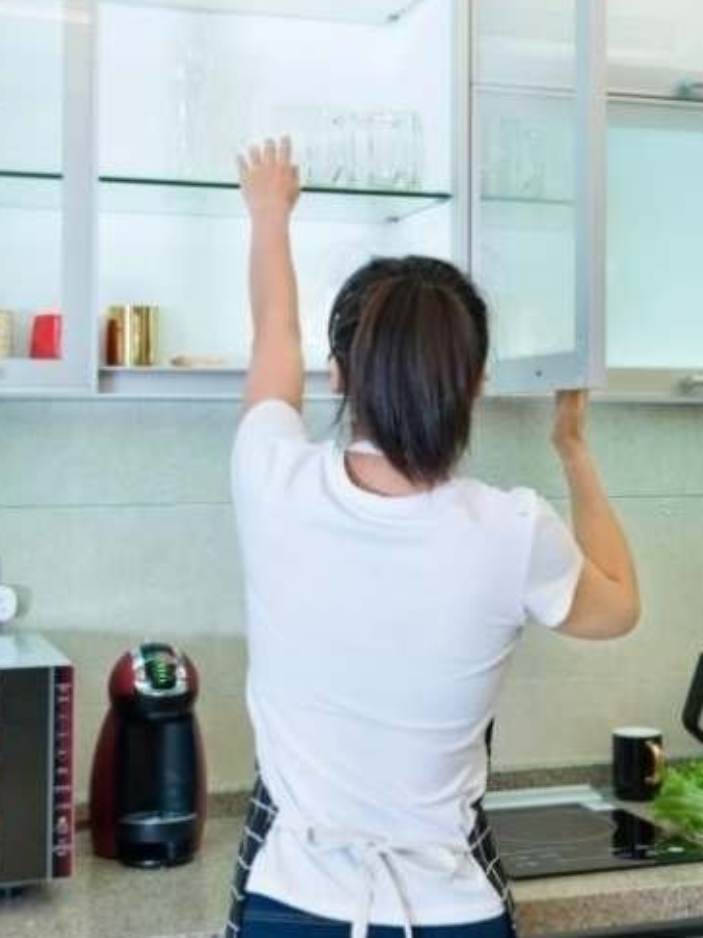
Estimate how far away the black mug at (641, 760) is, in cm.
248.0
